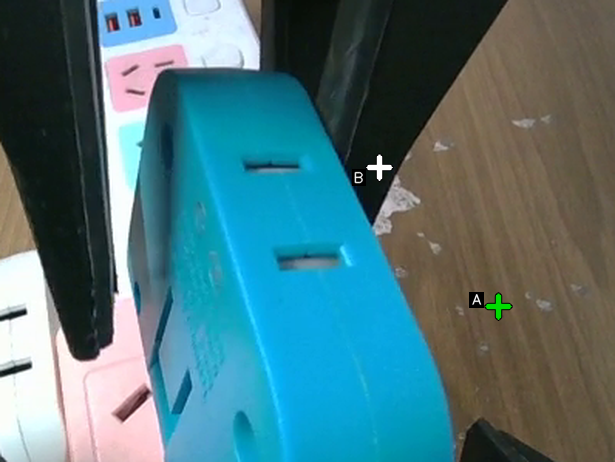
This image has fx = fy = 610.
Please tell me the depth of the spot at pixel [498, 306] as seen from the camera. 223 millimeters
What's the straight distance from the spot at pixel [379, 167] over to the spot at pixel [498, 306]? 162 millimeters
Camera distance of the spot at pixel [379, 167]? 76 millimeters
